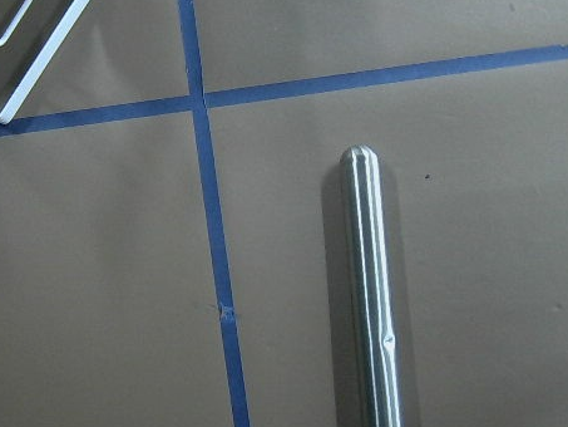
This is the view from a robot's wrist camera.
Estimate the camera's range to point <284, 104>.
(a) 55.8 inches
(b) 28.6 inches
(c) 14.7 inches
c
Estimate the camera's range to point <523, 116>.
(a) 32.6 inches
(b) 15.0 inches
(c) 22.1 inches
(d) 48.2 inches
b
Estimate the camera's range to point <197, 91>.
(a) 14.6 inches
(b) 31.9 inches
a
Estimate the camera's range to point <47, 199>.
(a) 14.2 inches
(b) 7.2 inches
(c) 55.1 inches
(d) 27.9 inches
a
